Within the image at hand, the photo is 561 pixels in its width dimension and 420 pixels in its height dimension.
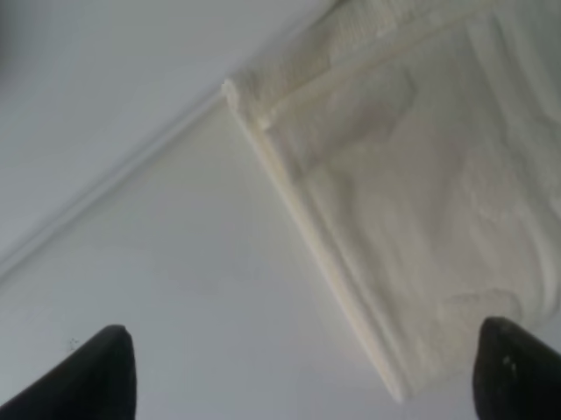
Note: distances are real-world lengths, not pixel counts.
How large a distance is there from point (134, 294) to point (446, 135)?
126mm

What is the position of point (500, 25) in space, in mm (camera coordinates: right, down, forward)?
(80, -66, 194)

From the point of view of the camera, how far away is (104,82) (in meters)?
0.186

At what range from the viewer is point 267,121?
0.624 feet

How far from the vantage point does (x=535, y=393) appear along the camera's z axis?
3.28 inches

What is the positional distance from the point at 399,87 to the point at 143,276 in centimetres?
11.4

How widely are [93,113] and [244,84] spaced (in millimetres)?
53

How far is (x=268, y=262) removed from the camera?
191 millimetres

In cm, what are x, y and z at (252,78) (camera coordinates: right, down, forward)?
(-0.9, -4.6, 18.9)

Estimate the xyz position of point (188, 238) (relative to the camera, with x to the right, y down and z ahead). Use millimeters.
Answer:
(-32, 11, 189)

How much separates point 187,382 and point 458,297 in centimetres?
10.3

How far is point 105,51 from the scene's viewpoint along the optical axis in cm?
18.6

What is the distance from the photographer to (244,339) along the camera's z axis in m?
0.191

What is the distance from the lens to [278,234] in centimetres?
19.1

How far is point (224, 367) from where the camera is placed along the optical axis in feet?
0.629

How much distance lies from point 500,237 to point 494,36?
0.073m

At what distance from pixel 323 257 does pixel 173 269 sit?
0.176 ft

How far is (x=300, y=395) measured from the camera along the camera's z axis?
0.637 feet
